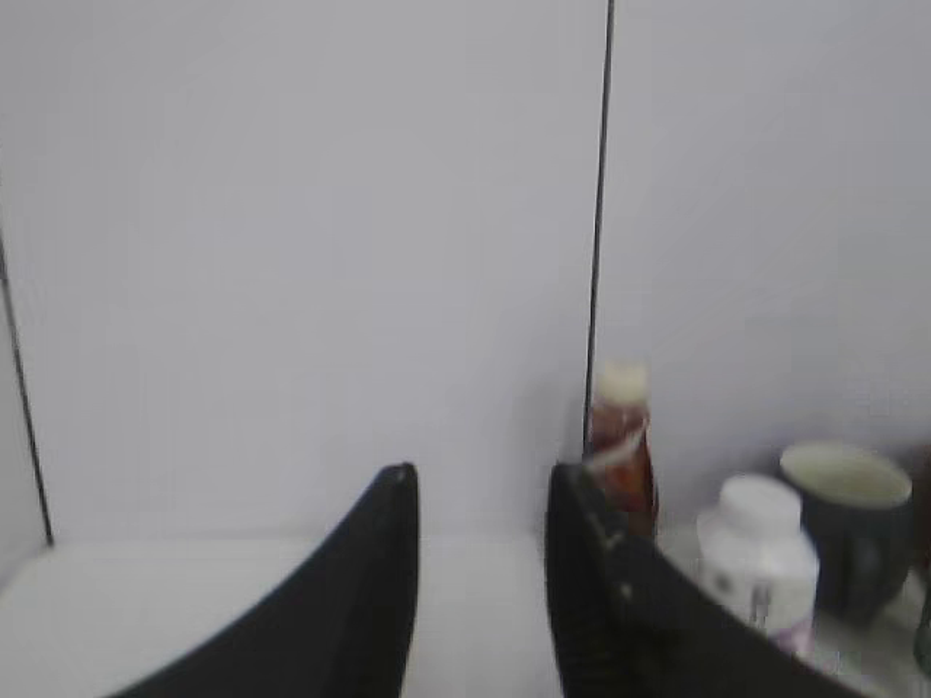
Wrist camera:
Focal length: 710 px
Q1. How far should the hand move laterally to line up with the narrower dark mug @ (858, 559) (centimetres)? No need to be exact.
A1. Something like 23 centimetres to the right.

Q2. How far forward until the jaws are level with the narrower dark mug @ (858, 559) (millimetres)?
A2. Close to 247 millimetres.

